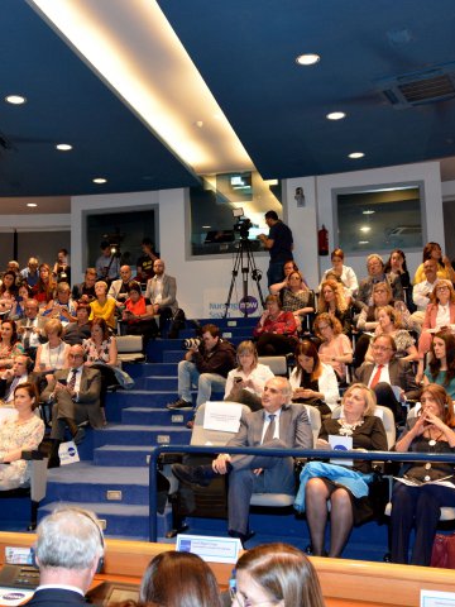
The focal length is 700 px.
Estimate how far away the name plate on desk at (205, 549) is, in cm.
271.5
